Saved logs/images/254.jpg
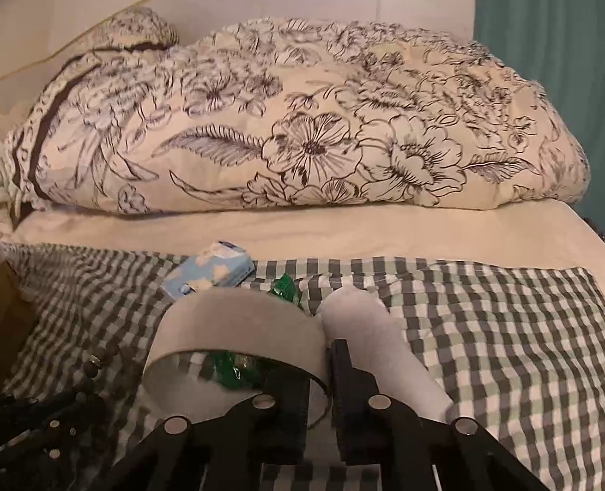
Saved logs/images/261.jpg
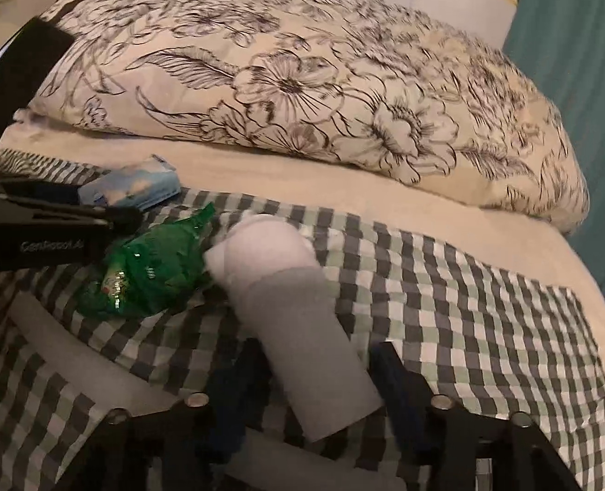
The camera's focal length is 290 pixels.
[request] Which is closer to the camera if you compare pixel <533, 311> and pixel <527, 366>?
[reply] Going with pixel <527, 366>.
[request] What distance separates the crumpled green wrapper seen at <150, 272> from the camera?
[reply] Somewhere near 118 millimetres.
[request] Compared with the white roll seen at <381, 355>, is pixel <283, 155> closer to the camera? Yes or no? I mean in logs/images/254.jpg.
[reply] No.
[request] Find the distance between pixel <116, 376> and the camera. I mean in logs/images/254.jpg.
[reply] I'd say 167 millimetres.
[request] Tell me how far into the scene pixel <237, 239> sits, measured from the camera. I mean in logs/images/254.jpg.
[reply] I'd estimate 294 millimetres.
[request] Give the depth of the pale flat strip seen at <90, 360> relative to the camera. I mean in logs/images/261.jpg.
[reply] The depth is 97 millimetres.
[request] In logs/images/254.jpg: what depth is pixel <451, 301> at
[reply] Somewhere near 192 millimetres.
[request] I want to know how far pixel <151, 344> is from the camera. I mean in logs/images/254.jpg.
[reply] 191 millimetres or so.
